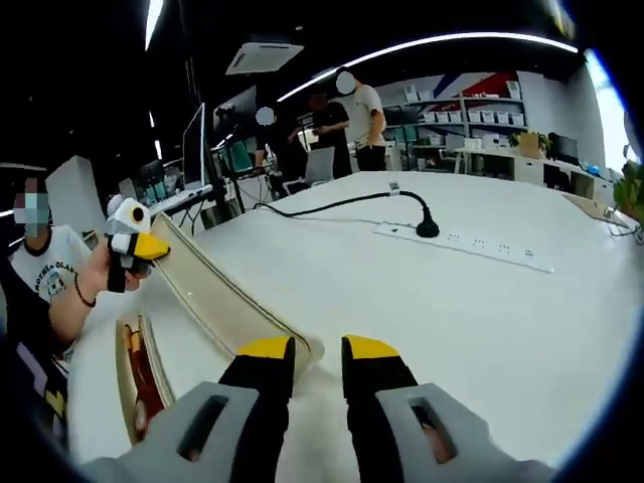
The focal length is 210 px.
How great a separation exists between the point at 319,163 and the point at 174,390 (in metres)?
2.394

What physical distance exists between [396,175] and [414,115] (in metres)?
3.266

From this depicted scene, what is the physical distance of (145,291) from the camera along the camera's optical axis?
29.4cm

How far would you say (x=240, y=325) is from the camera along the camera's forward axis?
0.140 metres

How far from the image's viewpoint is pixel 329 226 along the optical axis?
400 millimetres

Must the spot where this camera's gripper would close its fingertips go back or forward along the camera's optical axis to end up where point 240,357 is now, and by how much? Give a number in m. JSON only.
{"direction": "back", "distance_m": 0.047}

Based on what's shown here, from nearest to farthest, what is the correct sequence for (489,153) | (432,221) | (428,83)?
1. (432,221)
2. (489,153)
3. (428,83)

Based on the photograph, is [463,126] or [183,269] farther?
[463,126]

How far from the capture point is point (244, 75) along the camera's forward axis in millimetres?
2852

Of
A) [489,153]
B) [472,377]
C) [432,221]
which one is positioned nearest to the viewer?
[472,377]

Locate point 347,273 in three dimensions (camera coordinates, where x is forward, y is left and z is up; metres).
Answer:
(0.254, -0.035, -0.039)

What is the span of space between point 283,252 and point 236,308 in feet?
0.652

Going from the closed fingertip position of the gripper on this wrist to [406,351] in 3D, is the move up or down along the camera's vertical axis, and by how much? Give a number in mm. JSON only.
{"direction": "down", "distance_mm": 30}

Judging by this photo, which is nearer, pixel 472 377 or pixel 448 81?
pixel 472 377

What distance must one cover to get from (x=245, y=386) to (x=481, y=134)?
5.107 m

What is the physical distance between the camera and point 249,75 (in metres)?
2.910

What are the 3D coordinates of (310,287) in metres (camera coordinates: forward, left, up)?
(0.242, 0.010, -0.053)

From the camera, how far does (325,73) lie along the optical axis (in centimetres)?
336.0

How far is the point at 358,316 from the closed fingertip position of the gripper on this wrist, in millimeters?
65

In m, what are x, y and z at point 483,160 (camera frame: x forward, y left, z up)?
(2.566, -2.759, 1.354)

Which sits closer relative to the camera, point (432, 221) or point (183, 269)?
point (183, 269)

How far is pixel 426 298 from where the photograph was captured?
0.605 ft

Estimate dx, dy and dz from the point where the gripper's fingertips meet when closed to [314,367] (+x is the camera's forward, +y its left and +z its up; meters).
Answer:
(0.015, 0.015, -0.042)

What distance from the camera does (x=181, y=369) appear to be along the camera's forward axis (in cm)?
14.4

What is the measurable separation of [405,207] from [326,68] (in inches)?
176.37

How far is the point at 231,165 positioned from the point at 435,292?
1776mm

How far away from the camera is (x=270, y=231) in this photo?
17.38 inches
